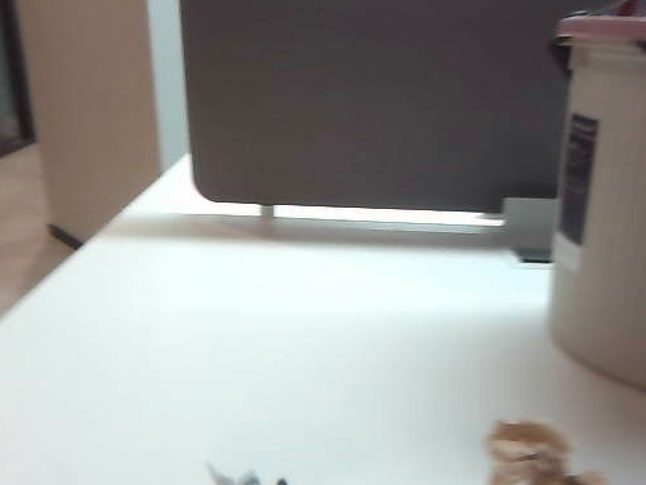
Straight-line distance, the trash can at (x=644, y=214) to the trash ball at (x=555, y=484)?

About 20.1 cm apart.

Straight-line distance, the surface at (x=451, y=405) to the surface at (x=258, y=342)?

About 17.1 cm apart.

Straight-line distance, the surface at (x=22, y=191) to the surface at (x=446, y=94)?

About 346.5 cm apart.

